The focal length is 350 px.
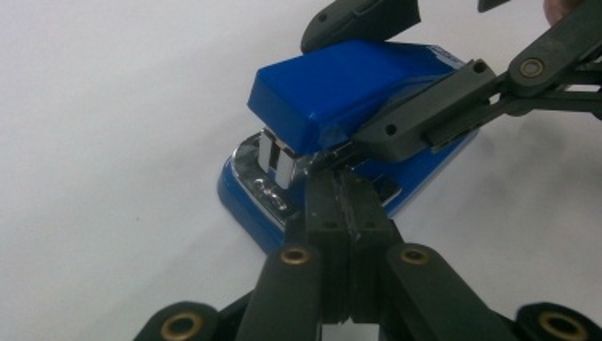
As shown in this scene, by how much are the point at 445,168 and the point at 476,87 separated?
73 millimetres

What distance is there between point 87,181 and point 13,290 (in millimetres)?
43

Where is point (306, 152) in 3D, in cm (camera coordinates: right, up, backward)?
(0.1, 0.4, -8.6)

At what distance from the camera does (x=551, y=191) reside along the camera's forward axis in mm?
163

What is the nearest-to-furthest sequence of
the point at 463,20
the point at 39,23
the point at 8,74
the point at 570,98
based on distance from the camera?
the point at 570,98 < the point at 8,74 < the point at 39,23 < the point at 463,20

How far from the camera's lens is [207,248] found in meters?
0.120

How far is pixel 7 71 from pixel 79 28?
47 mm

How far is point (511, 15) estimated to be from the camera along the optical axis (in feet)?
0.971

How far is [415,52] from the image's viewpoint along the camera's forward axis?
0.123 metres

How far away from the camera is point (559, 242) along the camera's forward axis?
0.143m

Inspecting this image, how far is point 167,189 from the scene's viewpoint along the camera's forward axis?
0.133 meters

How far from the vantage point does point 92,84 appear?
16.5cm

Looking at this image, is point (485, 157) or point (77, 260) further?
point (485, 157)

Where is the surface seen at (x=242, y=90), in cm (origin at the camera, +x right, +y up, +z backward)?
(-3.0, 4.1, -17.8)

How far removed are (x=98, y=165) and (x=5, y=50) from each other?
0.308 feet

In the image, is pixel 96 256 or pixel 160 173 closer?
pixel 96 256

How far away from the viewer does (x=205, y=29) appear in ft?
0.690

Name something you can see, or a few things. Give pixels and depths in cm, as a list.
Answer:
- stapler [338,108]: 8.4 cm
